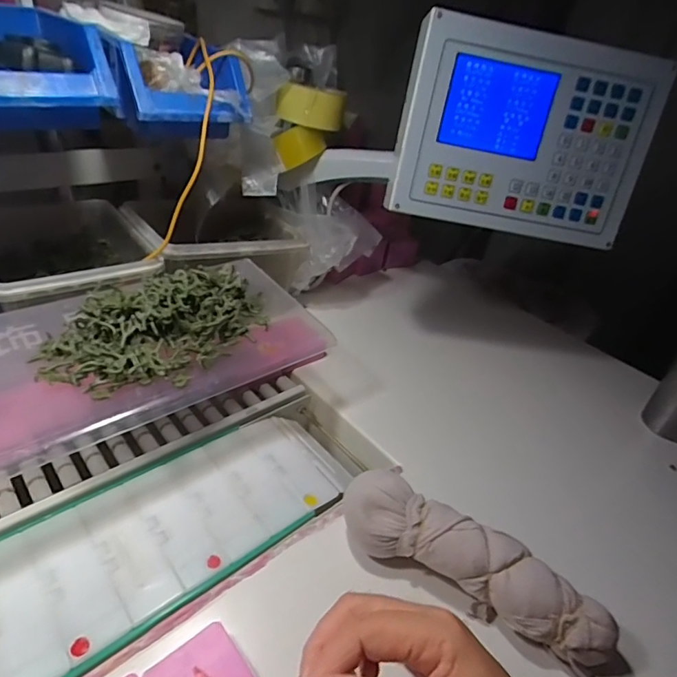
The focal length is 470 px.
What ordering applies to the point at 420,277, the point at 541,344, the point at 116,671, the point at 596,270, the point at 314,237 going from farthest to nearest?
the point at 596,270, the point at 420,277, the point at 541,344, the point at 314,237, the point at 116,671

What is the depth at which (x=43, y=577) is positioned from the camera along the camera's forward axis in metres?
0.326

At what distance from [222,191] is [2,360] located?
0.349 m

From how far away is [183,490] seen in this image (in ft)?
1.321

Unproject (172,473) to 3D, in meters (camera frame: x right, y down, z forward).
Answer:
(-0.146, 0.119, 0.413)

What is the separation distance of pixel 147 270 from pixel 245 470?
225 millimetres

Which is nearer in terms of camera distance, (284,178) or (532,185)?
(532,185)

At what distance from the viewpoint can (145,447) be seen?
17.48 inches

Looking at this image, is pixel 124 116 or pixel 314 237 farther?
pixel 314 237

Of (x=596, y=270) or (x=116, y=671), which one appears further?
(x=596, y=270)

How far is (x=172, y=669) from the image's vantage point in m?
0.291

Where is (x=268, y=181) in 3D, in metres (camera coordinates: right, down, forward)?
(-0.085, -0.190, 0.565)

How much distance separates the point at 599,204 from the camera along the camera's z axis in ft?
1.611

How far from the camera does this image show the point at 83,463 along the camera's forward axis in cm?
41.7

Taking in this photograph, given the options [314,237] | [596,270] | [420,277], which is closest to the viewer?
[314,237]

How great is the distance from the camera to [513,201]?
493mm

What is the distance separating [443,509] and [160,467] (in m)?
0.244

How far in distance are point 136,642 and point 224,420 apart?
0.689ft

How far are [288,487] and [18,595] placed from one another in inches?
8.12

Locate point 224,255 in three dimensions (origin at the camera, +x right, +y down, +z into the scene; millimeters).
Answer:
(-130, -95, 532)

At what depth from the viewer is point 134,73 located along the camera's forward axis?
0.407 meters

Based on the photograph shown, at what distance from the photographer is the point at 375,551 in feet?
1.221

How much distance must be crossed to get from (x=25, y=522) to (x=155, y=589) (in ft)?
0.398
